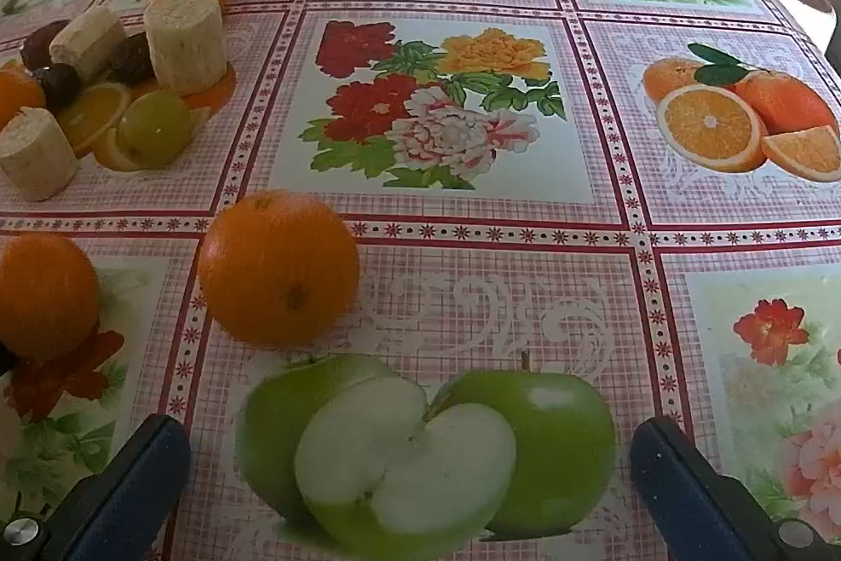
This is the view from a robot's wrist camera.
Input: Is the orange @ column 279, row 268 too wide to fit between gripper fingers opened all the way to 55 millimetres?
Output: no
Input: Horizontally speaking, does the orange @ column 279, row 268 need to move left or right to be in the middle of the image?
Output: right
